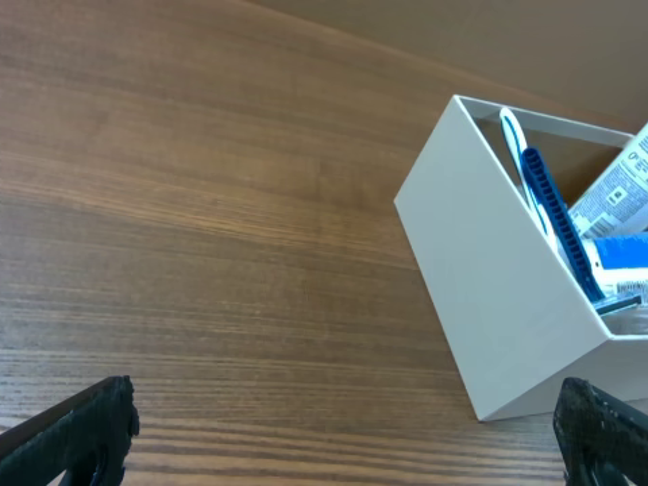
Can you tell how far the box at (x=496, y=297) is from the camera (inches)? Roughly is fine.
9 inches or so.
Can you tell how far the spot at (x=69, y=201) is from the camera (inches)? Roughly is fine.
11 inches or so.
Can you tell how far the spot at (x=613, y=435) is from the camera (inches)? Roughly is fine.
3 inches or so.
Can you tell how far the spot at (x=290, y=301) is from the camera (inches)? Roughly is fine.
11 inches or so.
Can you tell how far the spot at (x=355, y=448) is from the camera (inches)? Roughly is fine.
9 inches or so.
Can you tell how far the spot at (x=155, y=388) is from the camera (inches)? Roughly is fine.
8 inches or so.
